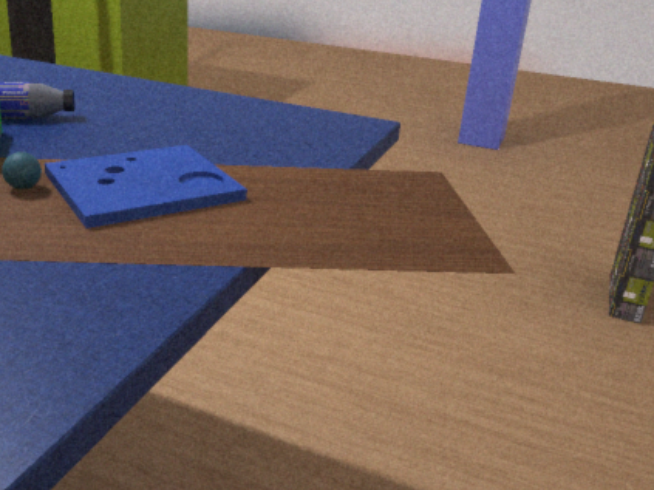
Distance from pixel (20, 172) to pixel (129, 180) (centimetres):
11.1
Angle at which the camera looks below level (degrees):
26
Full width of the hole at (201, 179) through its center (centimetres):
4.9
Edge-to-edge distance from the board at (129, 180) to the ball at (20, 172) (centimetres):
1.2
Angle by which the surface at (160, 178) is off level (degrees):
0
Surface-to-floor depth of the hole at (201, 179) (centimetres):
0.6
